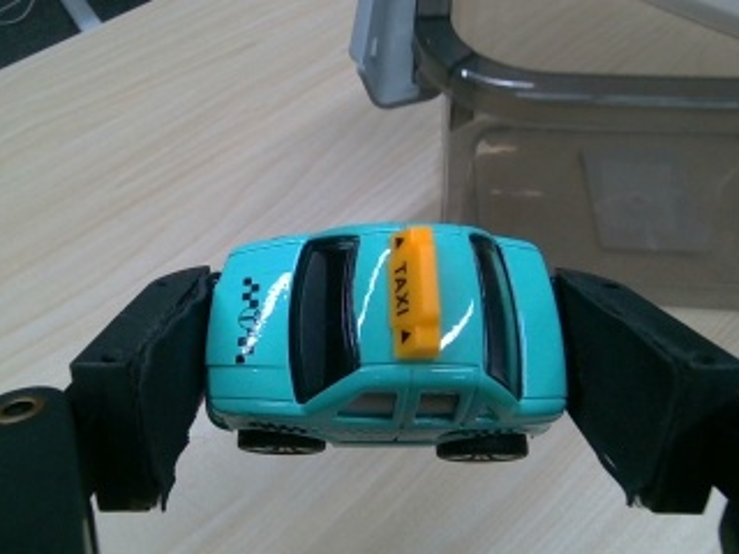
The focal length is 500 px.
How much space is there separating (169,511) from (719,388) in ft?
0.647

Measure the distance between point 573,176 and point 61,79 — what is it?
35.3 cm

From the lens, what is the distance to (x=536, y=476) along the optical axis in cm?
20.1

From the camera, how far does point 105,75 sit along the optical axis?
0.350m

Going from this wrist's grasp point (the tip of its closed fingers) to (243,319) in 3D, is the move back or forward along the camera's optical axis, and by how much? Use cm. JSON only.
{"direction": "back", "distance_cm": 3.8}

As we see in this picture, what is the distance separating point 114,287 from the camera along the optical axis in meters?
0.252

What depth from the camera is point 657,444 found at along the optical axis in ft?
0.223

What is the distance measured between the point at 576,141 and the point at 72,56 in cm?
36.1

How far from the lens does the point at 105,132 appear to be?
0.316m

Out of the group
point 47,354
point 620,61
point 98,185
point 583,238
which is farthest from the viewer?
point 620,61

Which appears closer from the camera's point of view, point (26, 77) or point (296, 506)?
point (296, 506)

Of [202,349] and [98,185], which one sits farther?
[98,185]

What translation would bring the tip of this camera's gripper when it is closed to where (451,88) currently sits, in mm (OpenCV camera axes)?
(19, -58, 23)

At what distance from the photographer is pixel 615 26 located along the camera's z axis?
35.6 centimetres

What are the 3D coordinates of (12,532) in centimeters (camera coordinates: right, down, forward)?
(-3.4, 2.4, 4.5)

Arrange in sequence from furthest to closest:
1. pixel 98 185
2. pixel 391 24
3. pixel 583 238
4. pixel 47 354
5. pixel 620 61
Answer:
pixel 620 61, pixel 98 185, pixel 583 238, pixel 47 354, pixel 391 24

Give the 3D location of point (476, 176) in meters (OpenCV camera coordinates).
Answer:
(0.059, -0.056, 0.284)

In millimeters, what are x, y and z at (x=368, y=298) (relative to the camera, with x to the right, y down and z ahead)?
(0, 3, 70)

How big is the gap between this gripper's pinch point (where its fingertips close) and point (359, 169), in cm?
19.1

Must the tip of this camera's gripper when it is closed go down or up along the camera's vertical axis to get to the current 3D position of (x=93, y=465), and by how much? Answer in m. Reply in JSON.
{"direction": "down", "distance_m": 0.017}

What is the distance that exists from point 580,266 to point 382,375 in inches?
8.37

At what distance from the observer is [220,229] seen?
0.270m

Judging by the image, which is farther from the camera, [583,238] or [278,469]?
[583,238]

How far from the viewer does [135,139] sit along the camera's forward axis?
311mm

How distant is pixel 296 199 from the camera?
0.280 m

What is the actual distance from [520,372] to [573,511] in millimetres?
154

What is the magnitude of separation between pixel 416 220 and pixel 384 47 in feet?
0.369
